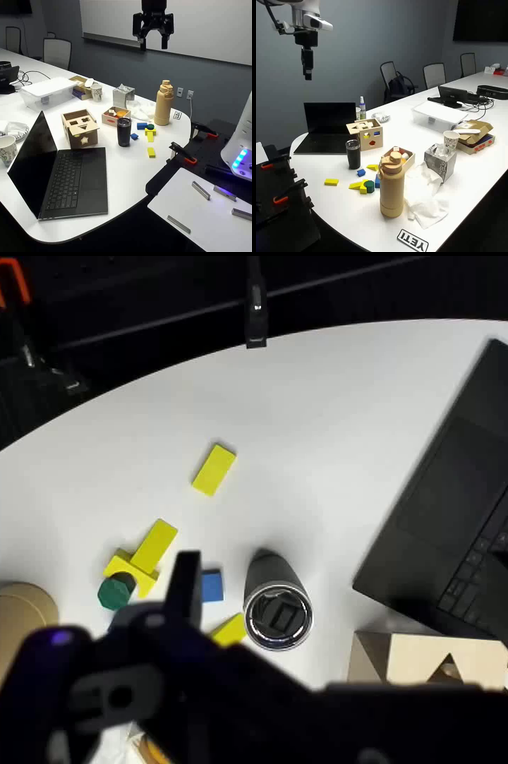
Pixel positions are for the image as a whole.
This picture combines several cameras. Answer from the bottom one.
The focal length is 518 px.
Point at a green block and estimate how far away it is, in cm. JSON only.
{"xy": [115, 592], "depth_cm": 62.0}
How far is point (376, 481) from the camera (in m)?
0.658
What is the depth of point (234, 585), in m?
0.675
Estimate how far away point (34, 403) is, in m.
1.309
